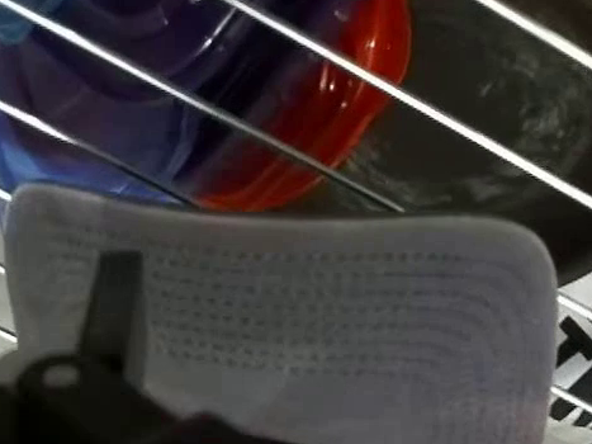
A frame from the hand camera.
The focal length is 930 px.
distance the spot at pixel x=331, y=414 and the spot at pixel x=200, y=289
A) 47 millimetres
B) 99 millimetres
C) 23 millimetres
A
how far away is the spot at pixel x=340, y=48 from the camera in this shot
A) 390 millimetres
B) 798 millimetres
A
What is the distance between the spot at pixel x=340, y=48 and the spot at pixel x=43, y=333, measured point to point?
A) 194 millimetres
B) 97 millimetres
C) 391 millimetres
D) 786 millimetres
A
